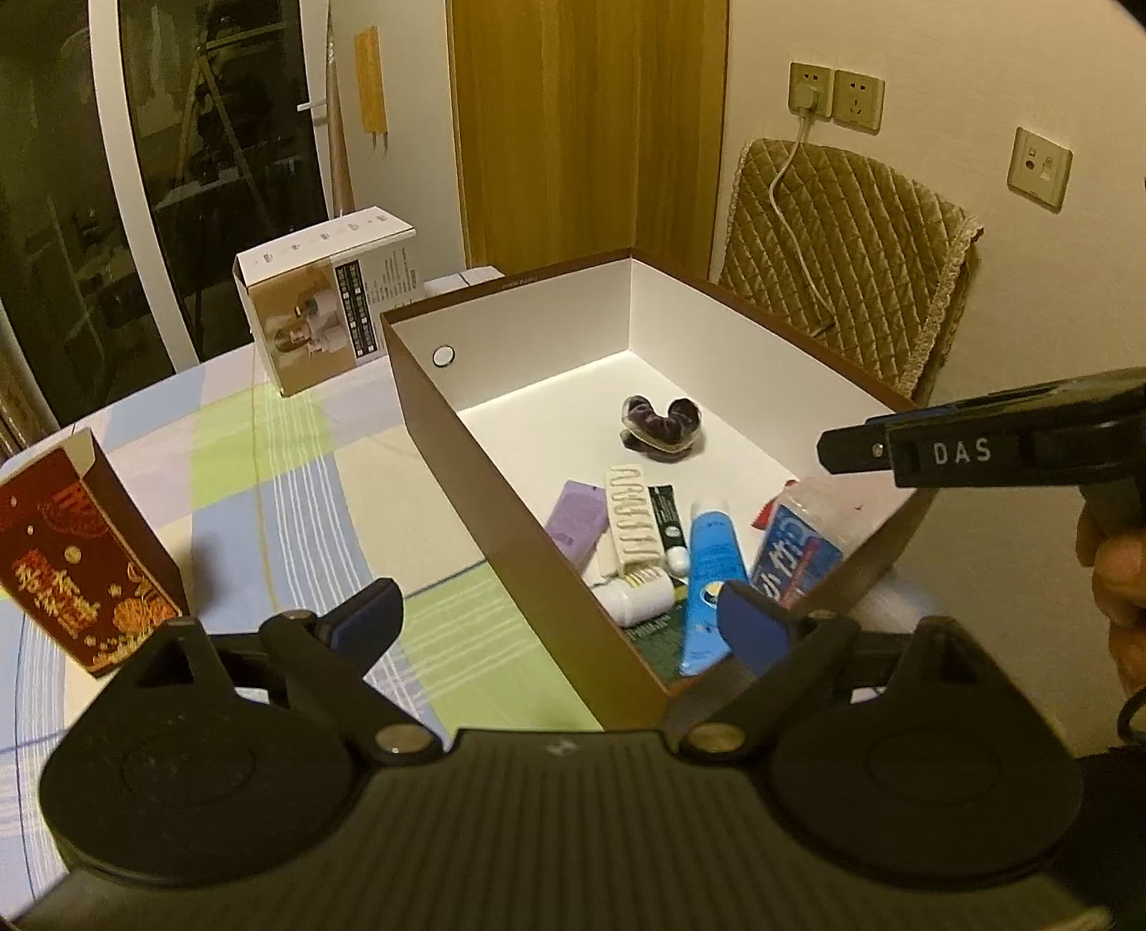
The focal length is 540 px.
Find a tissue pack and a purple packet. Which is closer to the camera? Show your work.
Tissue pack: at (799, 555), depth ≈ 28.0 cm
Purple packet: at (574, 521), depth ≈ 35.7 cm
Compare the depths: 28.0 < 35.7
Closer to the camera: tissue pack
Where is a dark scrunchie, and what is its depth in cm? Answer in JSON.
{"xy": [662, 423], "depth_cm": 41.0}
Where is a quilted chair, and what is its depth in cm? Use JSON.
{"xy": [846, 258], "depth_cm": 67.0}
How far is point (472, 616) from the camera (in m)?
0.330
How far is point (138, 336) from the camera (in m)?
1.387
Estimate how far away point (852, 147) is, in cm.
62.8
